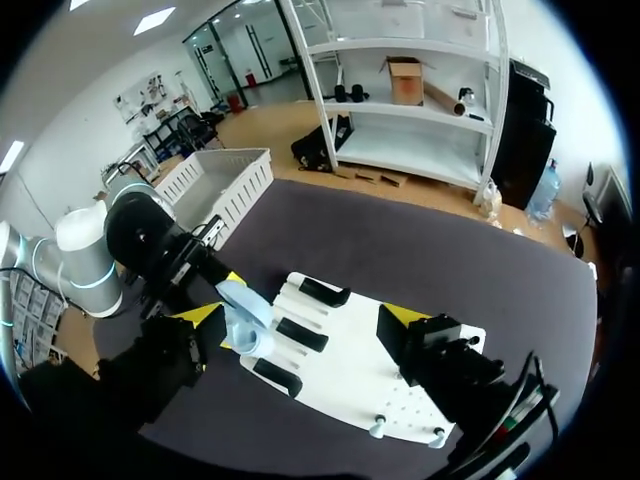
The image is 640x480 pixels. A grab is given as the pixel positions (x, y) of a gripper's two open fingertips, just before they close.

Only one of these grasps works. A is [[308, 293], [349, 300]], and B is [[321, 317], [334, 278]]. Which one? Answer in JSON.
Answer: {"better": "B", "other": "too_narrow"}

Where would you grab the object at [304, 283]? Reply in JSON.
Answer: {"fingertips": [[319, 311], [333, 282]]}

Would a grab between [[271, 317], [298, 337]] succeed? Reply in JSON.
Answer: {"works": false, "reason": "finger_hits_object"}

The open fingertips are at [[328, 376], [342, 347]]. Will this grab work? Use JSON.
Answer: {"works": false, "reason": "slips"}

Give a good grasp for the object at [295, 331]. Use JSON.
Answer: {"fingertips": [[297, 351], [313, 322]]}

